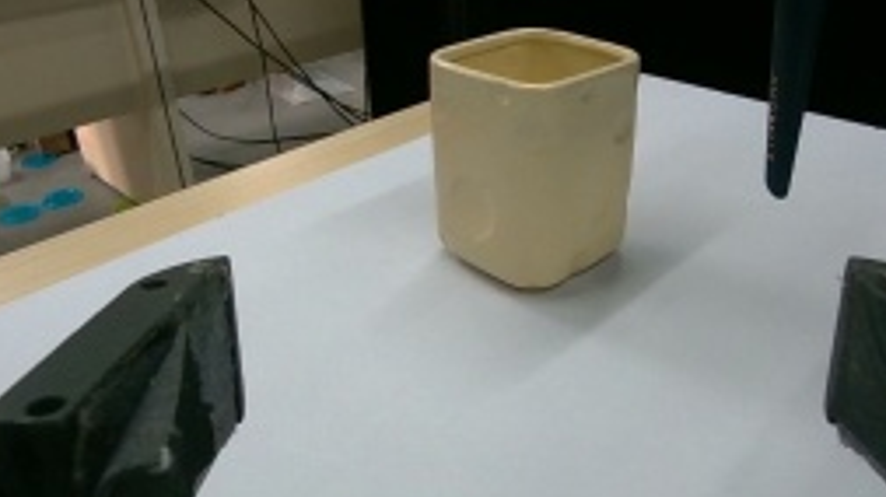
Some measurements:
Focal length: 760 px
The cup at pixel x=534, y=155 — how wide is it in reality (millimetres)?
97 millimetres
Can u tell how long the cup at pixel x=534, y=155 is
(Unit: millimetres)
138 millimetres
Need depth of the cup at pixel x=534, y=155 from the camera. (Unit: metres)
0.342 metres
